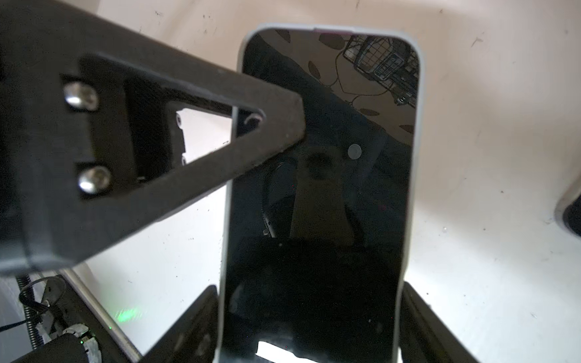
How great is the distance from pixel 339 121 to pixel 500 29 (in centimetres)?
12.8

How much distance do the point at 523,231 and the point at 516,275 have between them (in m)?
0.026

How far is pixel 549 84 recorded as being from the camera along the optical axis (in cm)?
11.4

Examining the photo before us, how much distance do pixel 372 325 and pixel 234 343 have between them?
56 millimetres

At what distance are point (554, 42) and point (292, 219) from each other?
6.83 inches

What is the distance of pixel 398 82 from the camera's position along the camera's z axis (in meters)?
0.082

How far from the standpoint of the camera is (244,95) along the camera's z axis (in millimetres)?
81

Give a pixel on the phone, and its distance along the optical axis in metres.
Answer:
(324, 190), 0.089 metres

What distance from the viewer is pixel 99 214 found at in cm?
6.8

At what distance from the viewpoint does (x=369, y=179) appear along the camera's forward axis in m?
0.086

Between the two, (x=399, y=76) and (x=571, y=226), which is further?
(x=571, y=226)

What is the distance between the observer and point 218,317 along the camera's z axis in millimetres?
96

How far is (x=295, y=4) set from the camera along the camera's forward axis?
0.561ft

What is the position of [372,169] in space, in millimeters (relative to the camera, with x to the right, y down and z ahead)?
(32, -4, 86)

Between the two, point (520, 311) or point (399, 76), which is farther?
point (520, 311)

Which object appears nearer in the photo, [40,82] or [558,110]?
[40,82]

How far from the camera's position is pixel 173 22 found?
0.729 feet

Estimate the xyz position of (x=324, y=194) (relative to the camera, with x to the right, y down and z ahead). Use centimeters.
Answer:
(1.4, 0.5, 8.9)
